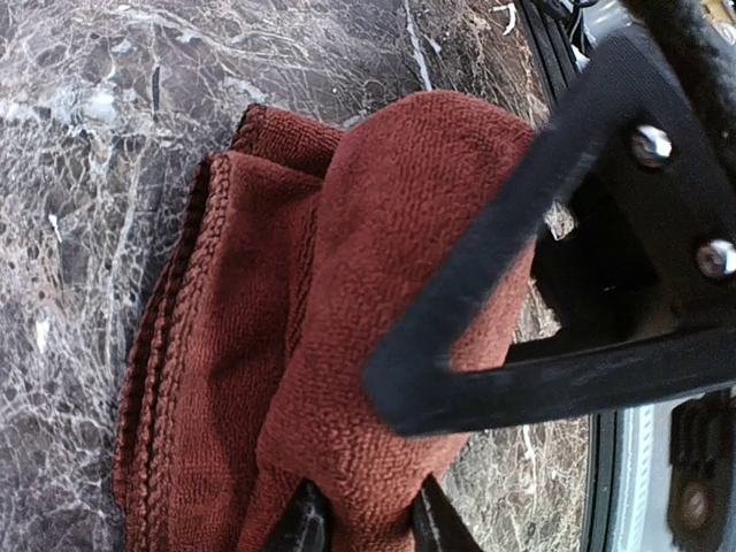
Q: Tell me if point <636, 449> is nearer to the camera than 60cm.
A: yes
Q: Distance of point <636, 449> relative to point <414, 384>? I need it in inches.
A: 11.7
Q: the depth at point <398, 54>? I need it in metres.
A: 0.160
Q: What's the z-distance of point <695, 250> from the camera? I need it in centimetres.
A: 4.5
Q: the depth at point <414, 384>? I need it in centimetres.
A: 6.3
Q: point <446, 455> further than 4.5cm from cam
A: yes
